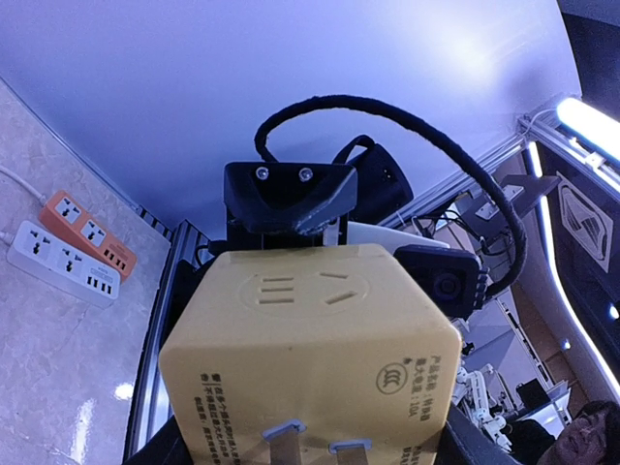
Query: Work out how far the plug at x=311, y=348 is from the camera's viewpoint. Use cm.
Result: Approximately 5.9 centimeters.
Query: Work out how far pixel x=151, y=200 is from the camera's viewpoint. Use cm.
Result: Approximately 63.8 centimeters.
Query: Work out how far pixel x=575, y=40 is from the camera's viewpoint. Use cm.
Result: Approximately 191.1 centimeters.
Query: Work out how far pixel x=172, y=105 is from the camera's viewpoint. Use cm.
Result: Approximately 53.5 centimeters.
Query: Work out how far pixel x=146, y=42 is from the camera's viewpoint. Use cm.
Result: Approximately 46.2 centimeters.
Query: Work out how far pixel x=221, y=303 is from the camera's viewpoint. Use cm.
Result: Approximately 7.5 centimeters.
